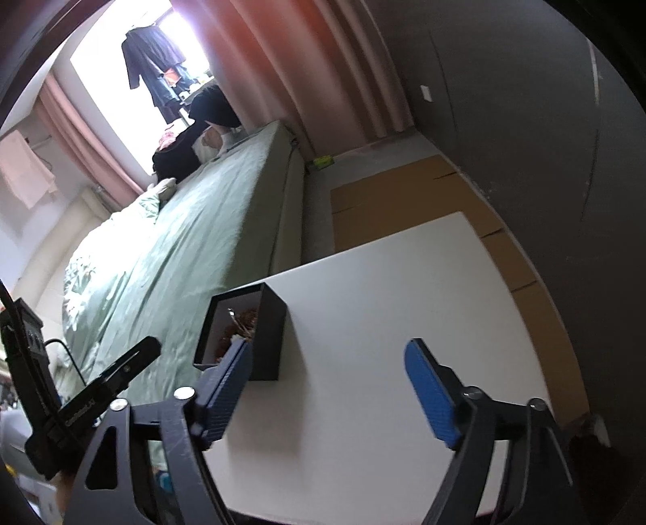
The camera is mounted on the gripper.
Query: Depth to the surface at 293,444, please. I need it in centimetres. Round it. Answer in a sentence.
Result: The photo places the surface at 293,444 at a depth of 22 centimetres.
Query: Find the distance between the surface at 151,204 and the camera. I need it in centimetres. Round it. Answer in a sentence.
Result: From the viewpoint of this photo, the surface at 151,204 is 127 centimetres away.
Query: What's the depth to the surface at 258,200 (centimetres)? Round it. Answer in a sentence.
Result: Relative to the camera, the surface at 258,200 sits at a depth of 74 centimetres.
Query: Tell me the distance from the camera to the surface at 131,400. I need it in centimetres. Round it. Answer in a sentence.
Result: In this image, the depth of the surface at 131,400 is roughly 38 centimetres.
